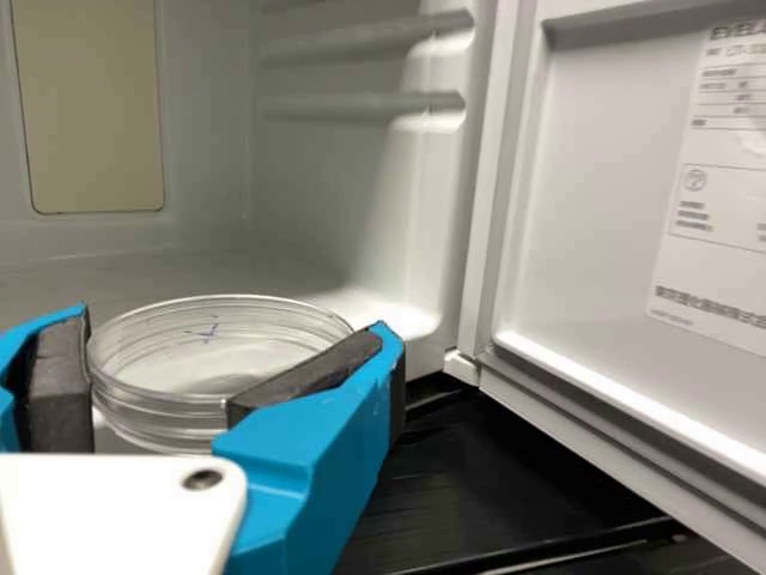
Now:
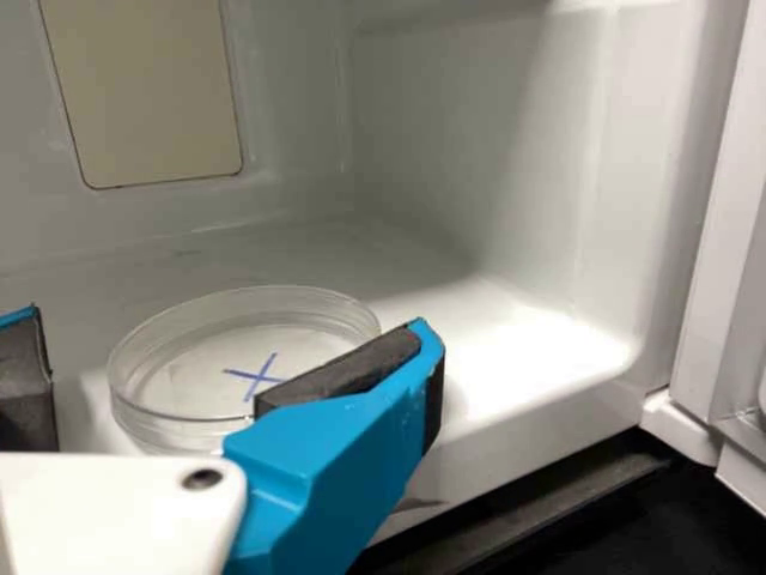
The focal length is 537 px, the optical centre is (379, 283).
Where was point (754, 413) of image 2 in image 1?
[492, 346]
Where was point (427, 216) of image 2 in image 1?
[312, 247]
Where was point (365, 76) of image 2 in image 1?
[268, 146]
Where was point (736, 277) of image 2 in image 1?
[481, 273]
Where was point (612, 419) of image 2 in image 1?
[425, 363]
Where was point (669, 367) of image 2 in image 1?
[456, 333]
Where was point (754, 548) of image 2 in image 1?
[505, 438]
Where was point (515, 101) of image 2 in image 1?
[372, 174]
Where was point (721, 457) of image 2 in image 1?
[481, 376]
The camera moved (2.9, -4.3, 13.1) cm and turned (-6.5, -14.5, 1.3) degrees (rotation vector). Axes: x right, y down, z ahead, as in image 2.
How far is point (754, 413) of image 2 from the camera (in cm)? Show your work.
Match in image 1: (492, 346)
Lens distortion: small
Without the rotation = (492, 346) rotated by (6.5, 14.5, -1.3) degrees = (645, 283)
Disparity in y = 283 - 413 = -130 px
Pixels from centre = 283 - 283 = 0 px
Depth = (focal length * move down - pixels from centre * move ahead) / disparity = (537 * (-4.3) - 0 * 13.1) / (-130) = (-2309.1 - 0) / (-130) = -2309.1 / (-130) = 17.8 cm
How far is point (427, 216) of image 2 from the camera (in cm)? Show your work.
Match in image 1: (312, 247)
Lens distortion: small
Without the rotation = (312, 247) rotated by (6.5, 14.5, -1.3) degrees = (447, 185)
Disparity in y = 185 - 216 = -31 px
Pixels from centre = 185 - 283 = -98 px
Depth = (focal length * move down - pixels from centre * move ahead) / disparity = (537 * (-4.3) - (-98) * 13.1) / (-31) = (-2309.1 - (-1283.8)) / (-31) = -1025.3 / (-31) = 33.1 cm
